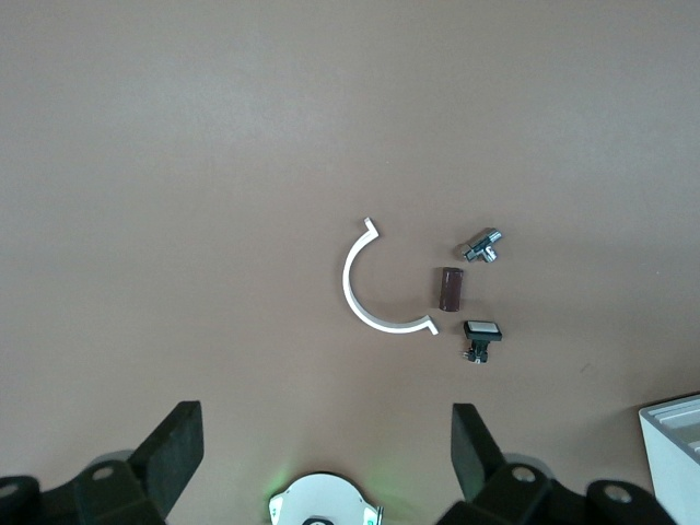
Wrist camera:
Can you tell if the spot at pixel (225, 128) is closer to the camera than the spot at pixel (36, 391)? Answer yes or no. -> Yes
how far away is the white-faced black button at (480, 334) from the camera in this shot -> 24.3 in
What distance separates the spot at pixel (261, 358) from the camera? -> 26.8 in
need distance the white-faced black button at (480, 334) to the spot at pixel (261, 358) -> 13.5 in
